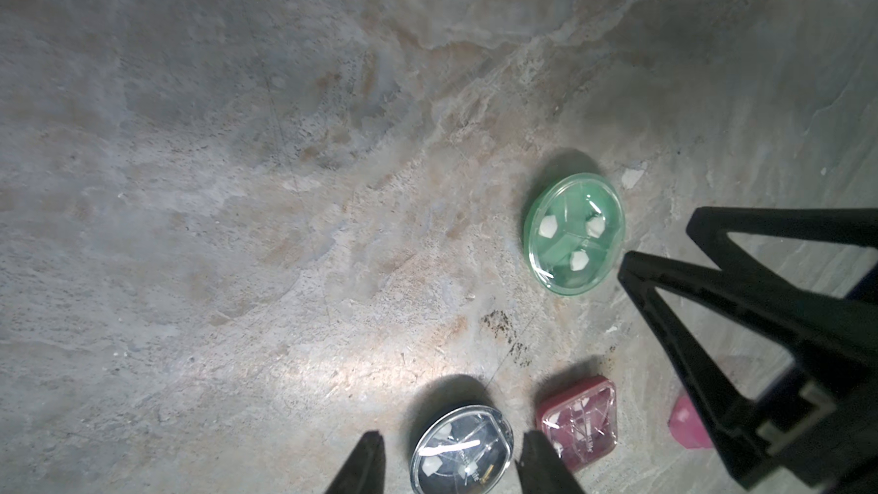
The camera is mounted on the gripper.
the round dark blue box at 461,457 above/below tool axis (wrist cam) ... down 13.5 cm
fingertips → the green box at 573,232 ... 17.5 cm
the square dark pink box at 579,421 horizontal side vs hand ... right
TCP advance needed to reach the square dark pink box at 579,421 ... 11.2 cm
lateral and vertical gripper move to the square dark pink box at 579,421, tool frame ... right 9.8 cm and down 13.5 cm
